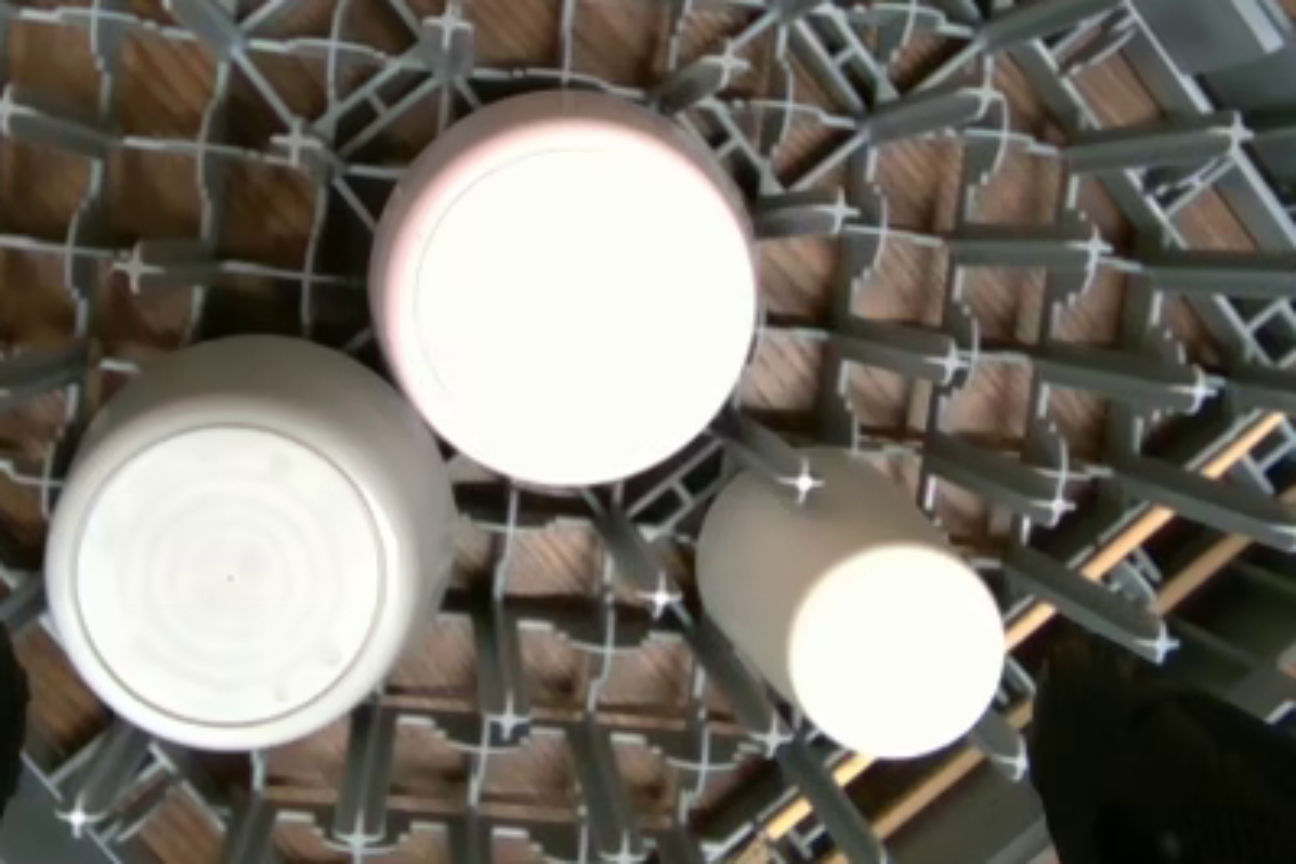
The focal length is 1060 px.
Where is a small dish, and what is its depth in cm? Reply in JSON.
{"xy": [563, 290], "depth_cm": 27.7}
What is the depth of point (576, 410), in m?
0.281
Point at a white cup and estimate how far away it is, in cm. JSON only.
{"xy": [855, 599], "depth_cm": 27.2}
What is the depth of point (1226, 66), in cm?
35.9
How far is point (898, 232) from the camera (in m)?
0.376
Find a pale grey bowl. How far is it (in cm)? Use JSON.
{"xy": [248, 540], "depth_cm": 27.8}
